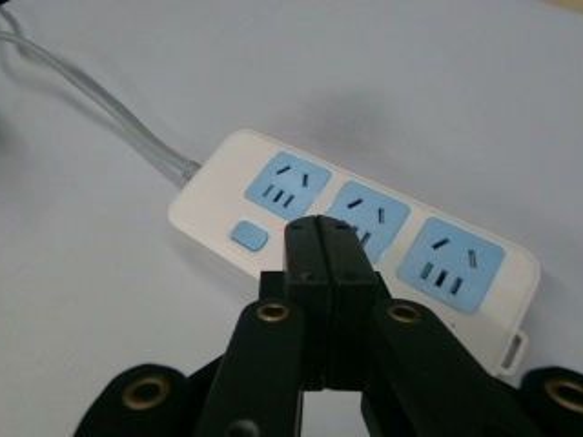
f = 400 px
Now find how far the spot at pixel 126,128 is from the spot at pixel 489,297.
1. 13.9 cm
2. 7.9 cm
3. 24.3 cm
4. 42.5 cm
3
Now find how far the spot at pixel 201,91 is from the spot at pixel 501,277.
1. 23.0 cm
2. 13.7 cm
1
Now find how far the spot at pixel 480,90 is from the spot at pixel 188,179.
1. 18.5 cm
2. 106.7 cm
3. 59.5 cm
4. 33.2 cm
1
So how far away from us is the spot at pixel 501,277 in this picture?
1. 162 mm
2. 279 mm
1
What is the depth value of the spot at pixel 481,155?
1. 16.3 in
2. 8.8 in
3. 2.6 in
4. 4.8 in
2
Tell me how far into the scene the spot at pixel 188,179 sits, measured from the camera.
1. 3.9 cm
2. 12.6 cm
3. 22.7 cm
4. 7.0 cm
3
